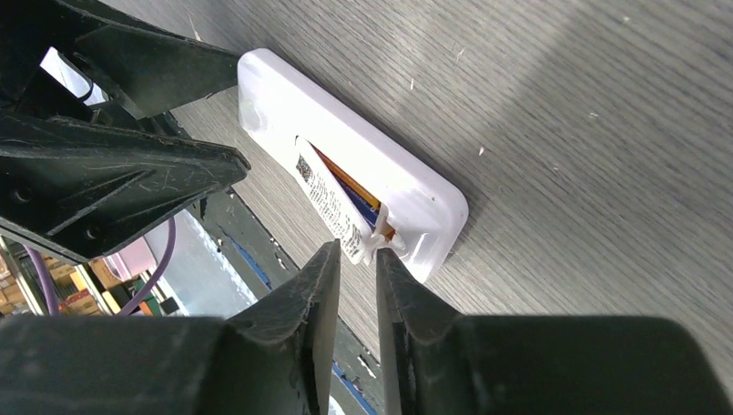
More than 70 mm between the camera and pixel 432,157?
yes
Tell me which of pixel 115,213 and pixel 544,108 sits nearer to the lens.
pixel 544,108
What is the distance between the camera and pixel 304,379?
around 70 mm
Quick one: depth of pixel 209,80?
around 210 mm
